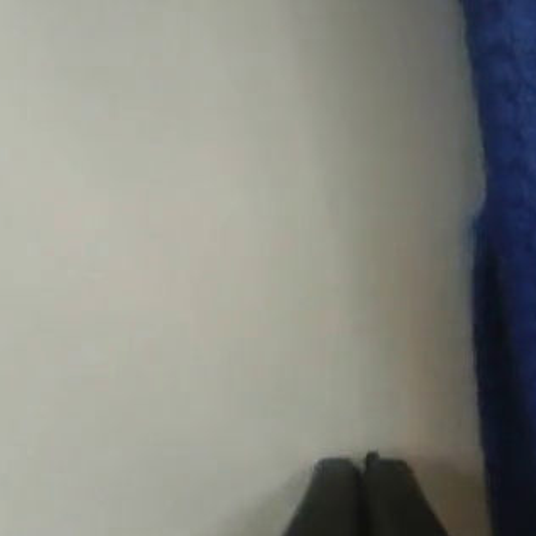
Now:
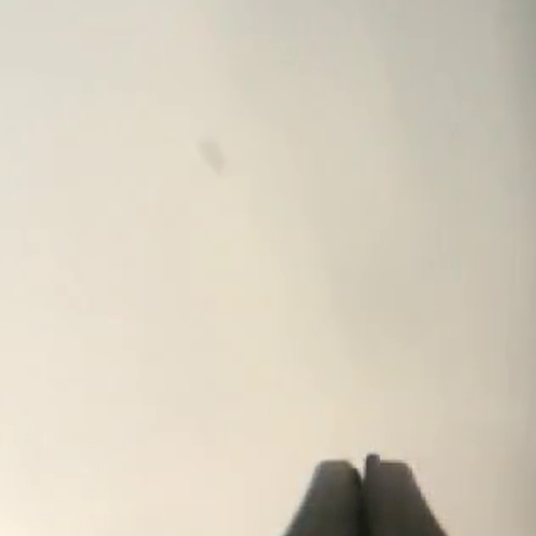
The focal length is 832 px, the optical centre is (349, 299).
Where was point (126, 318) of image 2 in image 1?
out of view
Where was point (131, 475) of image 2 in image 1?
out of view
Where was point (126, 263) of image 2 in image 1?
out of view
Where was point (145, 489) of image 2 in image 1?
out of view
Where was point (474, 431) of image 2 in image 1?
out of view
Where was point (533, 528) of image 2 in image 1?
out of view
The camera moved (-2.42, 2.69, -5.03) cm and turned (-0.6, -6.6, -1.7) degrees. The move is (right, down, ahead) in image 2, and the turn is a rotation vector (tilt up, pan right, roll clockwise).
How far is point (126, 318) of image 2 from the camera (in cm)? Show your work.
Match in image 1: out of view, so can't triangulate
Estimated depth ≈ 15.7 cm
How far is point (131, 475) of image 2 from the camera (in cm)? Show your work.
Match in image 1: out of view, so can't triangulate
Estimated depth ≈ 16.5 cm
